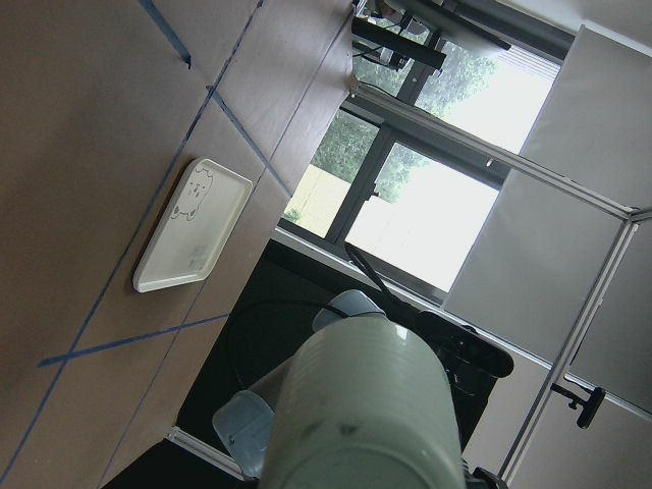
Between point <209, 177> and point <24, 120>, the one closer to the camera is point <24, 120>.
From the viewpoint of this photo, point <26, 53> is 341 mm away.
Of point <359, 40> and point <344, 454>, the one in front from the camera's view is point <344, 454>.
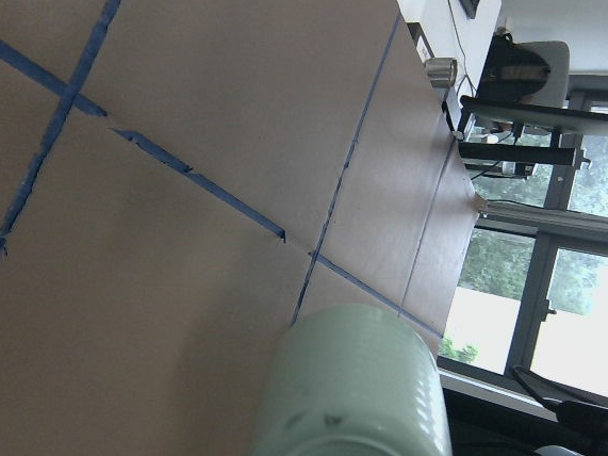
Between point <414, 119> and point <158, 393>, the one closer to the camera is point <158, 393>.
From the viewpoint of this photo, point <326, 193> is 669 mm away.
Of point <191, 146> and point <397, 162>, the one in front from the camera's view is point <191, 146>.
